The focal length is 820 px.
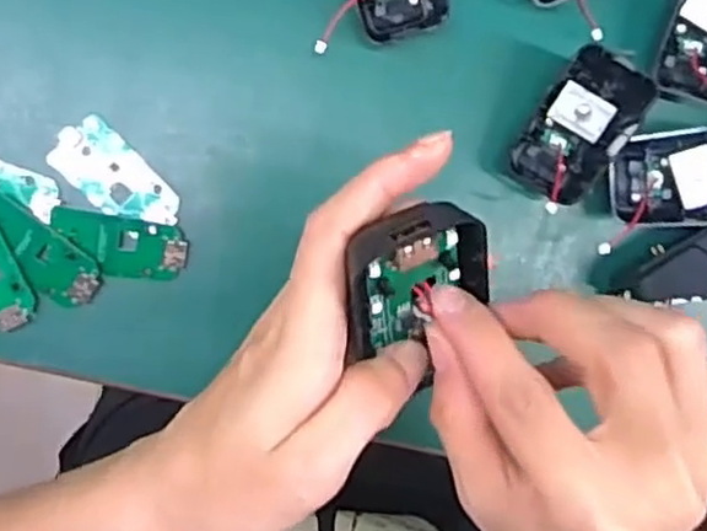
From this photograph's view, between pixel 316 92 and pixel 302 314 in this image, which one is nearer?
pixel 302 314

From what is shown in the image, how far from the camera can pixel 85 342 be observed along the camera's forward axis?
39.0 centimetres

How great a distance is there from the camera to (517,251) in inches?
16.42

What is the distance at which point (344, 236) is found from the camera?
0.232 metres

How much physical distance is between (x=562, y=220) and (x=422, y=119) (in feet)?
0.290

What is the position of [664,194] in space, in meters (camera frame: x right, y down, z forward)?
(0.155, -0.035, 0.413)

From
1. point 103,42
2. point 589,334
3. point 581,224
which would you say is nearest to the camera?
point 589,334

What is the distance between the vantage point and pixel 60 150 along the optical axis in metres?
0.379

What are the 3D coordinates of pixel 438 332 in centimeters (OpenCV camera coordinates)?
(2.5, 2.0, 24.4)

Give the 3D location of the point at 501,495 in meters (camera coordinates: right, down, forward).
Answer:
(0.044, 0.069, 0.247)

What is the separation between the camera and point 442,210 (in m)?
0.234

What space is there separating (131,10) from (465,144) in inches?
6.72

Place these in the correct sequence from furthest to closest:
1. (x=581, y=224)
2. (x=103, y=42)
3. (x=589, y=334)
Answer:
(x=581, y=224) → (x=103, y=42) → (x=589, y=334)

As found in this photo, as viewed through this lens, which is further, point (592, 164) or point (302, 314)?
point (592, 164)

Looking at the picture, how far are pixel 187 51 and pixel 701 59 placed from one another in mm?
249

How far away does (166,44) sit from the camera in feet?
1.255

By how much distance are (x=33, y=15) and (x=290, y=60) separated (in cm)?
12.0

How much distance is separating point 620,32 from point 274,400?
27.8 cm

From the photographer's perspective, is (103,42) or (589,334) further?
(103,42)

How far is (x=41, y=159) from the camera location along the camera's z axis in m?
0.380

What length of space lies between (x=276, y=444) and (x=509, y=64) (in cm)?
24.4

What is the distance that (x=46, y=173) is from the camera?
14.99 inches

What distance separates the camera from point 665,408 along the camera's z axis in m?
0.220
